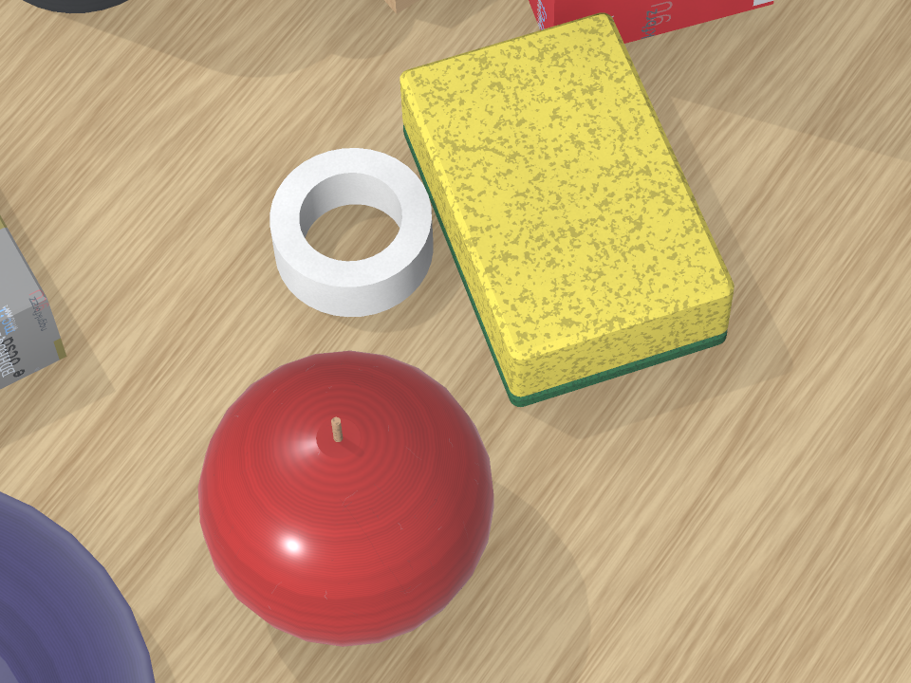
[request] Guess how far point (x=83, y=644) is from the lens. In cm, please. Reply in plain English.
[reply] Relative to the camera, point (x=83, y=644) sits at a depth of 72.2 cm.
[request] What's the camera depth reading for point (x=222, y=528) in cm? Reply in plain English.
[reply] Relative to the camera, point (x=222, y=528) sits at a depth of 69.0 cm.
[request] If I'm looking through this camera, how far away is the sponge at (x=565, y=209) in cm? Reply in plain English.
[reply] Relative to the camera, the sponge at (x=565, y=209) sits at a depth of 76.3 cm.
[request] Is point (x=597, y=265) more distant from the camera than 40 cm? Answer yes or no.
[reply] yes
